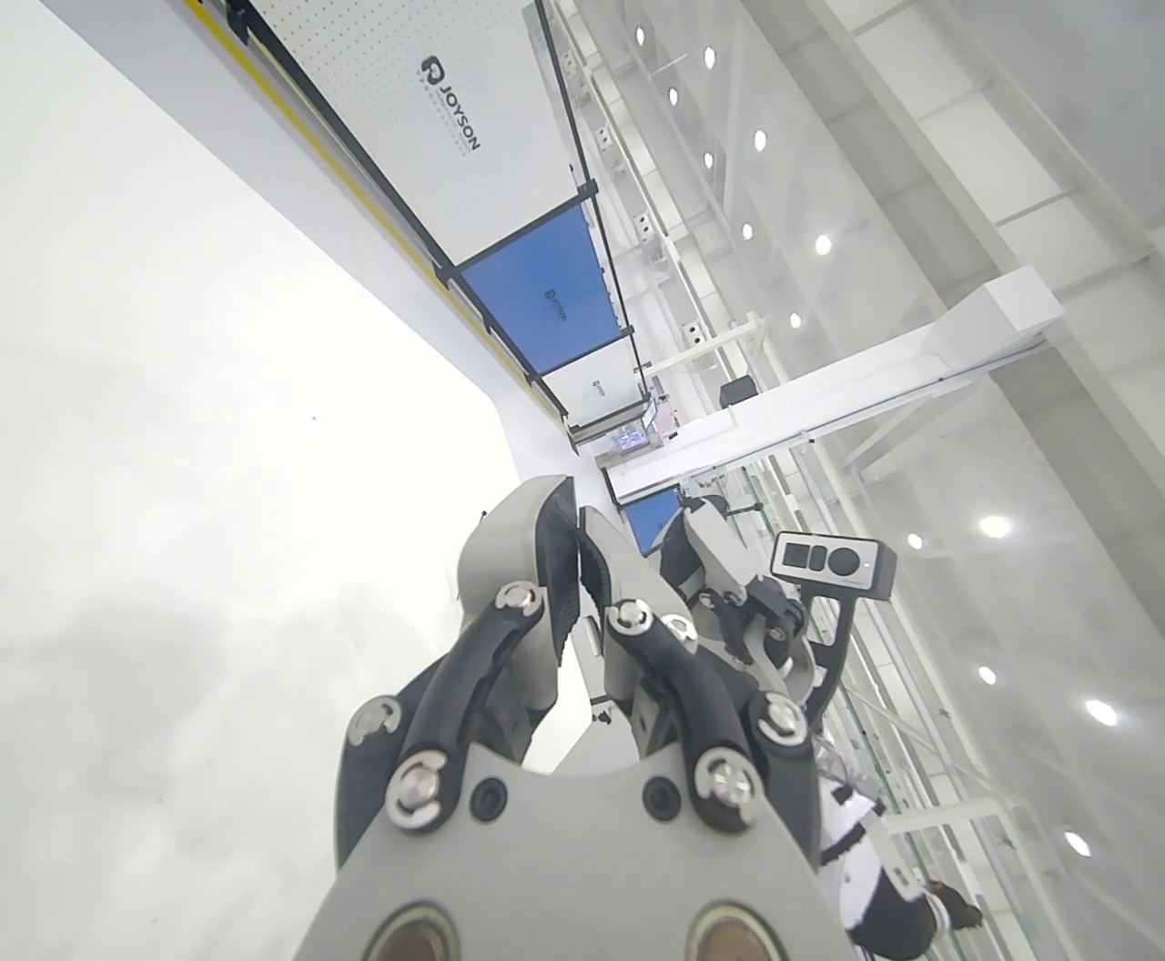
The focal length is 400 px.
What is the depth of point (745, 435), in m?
3.389
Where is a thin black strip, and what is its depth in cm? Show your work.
Pixel: (588, 188)
Edge pixels: (442, 279), (596, 185)
Apparent size = sqrt((596 - 442)^2 + (279 - 185)^2) = 180 px
True size: about 79.8 cm
Depth = focal length * true size / apparent size = 400 * 79.8 / 180 = 177.3 cm
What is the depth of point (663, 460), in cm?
361.0
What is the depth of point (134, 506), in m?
0.189
